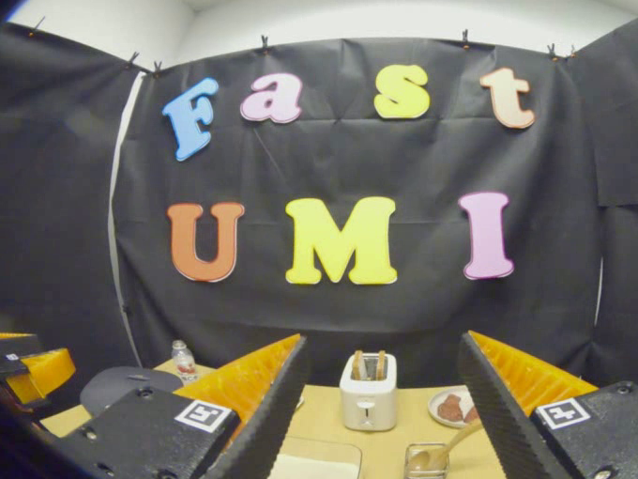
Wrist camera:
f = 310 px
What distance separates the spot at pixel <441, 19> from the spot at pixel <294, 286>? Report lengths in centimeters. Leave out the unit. 155.0
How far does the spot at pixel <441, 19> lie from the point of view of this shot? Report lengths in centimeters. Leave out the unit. 101.6
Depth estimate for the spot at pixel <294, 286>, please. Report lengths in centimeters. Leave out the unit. 99.1
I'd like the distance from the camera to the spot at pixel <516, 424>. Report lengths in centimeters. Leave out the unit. 6.0
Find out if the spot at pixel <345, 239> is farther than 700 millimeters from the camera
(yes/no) Yes
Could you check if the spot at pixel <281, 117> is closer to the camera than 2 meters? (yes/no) Yes
